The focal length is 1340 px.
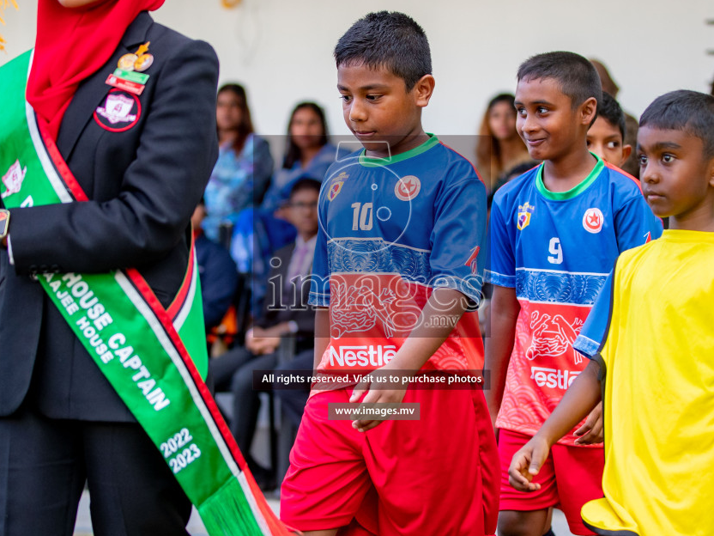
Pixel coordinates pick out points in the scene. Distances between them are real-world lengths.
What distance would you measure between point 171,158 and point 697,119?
125 cm

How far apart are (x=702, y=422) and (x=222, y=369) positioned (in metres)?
4.99

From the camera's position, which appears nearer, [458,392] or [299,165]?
[458,392]

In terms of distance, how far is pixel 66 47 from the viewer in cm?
281

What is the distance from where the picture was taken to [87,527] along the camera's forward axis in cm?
753

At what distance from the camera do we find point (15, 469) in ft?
8.83

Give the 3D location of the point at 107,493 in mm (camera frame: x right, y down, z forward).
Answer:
(-505, 456, 2717)

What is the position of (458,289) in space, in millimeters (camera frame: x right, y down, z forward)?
(249, 51, 3277)

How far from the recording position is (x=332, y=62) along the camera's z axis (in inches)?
391

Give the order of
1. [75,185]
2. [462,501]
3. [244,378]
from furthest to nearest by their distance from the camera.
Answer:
[244,378] > [462,501] > [75,185]

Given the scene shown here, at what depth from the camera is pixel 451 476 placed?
3.34m

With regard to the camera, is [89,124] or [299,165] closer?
[89,124]

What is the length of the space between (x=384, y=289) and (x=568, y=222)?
611mm

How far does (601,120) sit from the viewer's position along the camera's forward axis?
177 inches

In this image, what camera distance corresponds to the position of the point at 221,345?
8084mm

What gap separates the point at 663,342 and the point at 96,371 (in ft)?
4.13

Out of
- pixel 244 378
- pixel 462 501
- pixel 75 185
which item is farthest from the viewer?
pixel 244 378

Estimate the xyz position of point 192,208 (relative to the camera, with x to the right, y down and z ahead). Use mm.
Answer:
(-333, -121, 2723)

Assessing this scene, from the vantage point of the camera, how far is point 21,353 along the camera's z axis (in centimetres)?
270

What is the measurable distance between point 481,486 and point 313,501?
43 cm

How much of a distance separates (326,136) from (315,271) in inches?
201

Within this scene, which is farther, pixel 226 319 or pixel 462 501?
pixel 226 319

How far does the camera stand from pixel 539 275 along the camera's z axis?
12.6 ft
